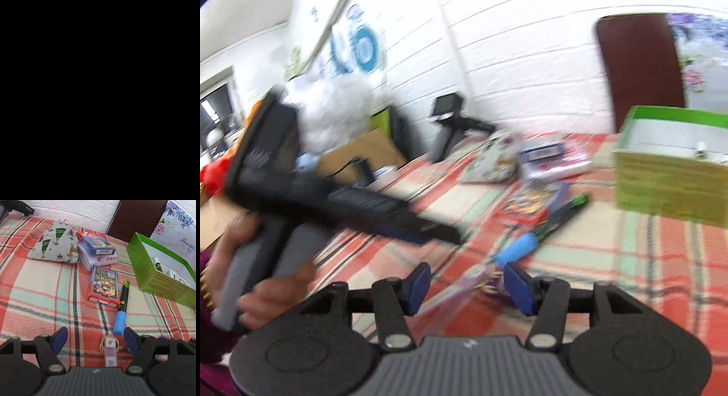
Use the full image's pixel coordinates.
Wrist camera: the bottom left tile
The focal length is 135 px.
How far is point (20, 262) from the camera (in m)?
0.233
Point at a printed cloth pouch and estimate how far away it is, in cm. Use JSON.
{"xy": [55, 244], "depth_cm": 24.5}
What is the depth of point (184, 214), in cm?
38.8
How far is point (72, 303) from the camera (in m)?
0.222
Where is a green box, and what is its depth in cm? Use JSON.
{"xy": [164, 279], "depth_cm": 27.7}
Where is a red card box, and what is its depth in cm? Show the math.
Position in the image: (104, 287)
Opposite edges: (89, 283), (118, 289)
Size in pixels = √((118 − 89)² + (289 − 283)²) = 30 px
Real size ≈ 5.8 cm
Depth = focal length × real size / size in pixels = 135 × 5.8 / 30 = 26.1 cm
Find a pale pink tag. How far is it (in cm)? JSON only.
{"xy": [110, 352], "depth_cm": 17.9}
